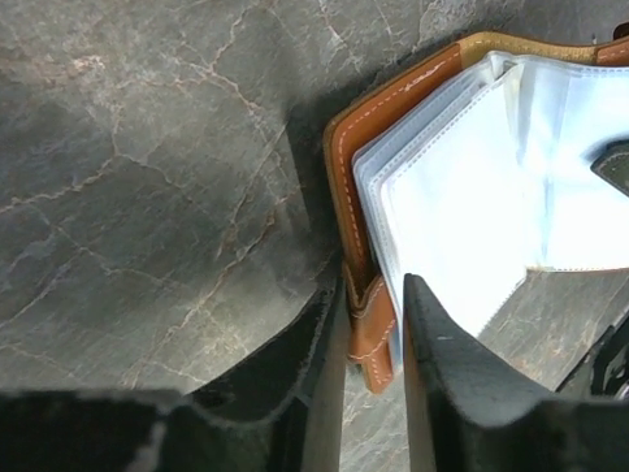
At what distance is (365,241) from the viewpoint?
0.504 feet

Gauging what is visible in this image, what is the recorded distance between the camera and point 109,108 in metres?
0.110

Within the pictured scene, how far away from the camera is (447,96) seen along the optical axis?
0.502ft

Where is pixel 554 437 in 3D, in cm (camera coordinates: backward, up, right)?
(-3.1, -1.2, 1.4)

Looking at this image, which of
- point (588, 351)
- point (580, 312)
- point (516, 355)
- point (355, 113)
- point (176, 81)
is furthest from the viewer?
point (588, 351)

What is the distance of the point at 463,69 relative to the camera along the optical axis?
0.159 meters

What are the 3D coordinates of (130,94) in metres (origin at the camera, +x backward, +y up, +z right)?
(-0.111, 0.027, -0.035)

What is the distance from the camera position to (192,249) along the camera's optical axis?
0.437 ft

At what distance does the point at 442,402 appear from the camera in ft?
0.217

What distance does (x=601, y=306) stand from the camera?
33.6cm

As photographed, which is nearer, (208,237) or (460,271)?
(208,237)

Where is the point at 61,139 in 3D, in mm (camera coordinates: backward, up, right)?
(-107, 18, -45)

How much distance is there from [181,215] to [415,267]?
0.066 m

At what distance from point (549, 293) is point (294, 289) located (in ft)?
0.558

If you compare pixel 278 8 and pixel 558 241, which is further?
pixel 558 241

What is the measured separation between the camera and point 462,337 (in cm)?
9.6

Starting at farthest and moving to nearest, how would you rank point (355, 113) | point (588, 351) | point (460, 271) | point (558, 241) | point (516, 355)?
1. point (588, 351)
2. point (516, 355)
3. point (558, 241)
4. point (460, 271)
5. point (355, 113)

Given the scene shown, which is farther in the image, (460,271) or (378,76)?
(460,271)

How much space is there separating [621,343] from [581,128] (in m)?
0.267

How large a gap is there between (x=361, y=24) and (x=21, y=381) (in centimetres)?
10.9

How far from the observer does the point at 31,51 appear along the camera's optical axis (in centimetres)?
9.8

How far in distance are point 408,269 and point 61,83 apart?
3.76 inches

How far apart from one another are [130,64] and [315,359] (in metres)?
0.065
